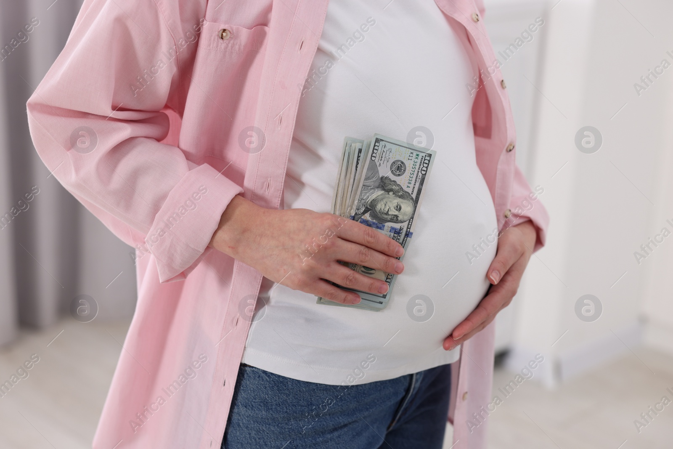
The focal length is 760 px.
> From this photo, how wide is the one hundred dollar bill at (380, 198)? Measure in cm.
7.6 cm
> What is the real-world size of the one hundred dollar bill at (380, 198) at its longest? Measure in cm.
15.2 cm
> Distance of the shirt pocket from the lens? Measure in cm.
67.9 cm
